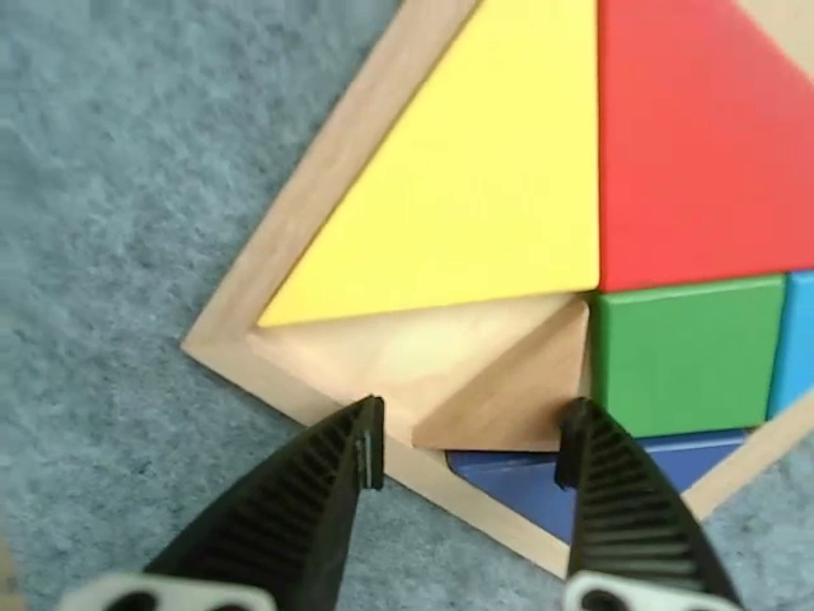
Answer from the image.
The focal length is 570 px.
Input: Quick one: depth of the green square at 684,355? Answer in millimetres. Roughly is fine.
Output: 114
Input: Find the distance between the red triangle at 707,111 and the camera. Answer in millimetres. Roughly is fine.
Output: 96
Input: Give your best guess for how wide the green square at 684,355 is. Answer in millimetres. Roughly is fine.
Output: 34
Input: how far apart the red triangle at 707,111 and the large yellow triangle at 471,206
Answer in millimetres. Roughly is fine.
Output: 42
